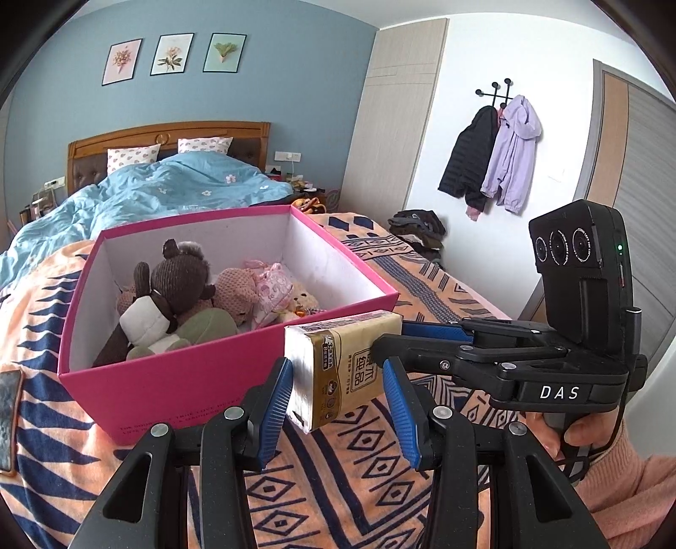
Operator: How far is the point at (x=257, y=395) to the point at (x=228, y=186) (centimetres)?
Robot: About 154.3 centimetres, straight-line.
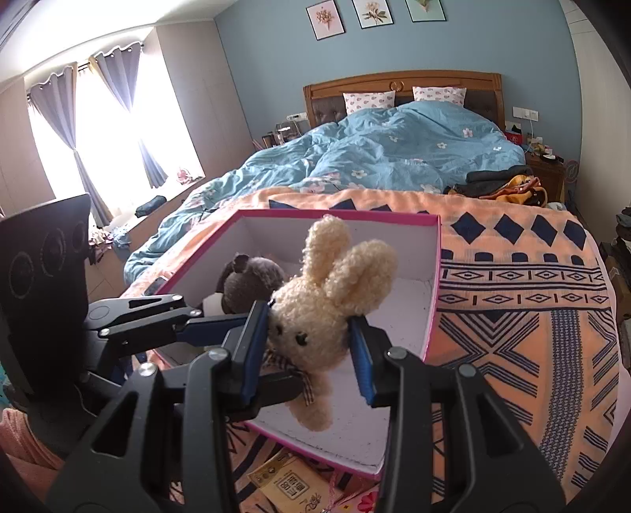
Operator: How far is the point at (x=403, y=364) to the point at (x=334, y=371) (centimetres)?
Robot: About 19.5 centimetres, straight-line.
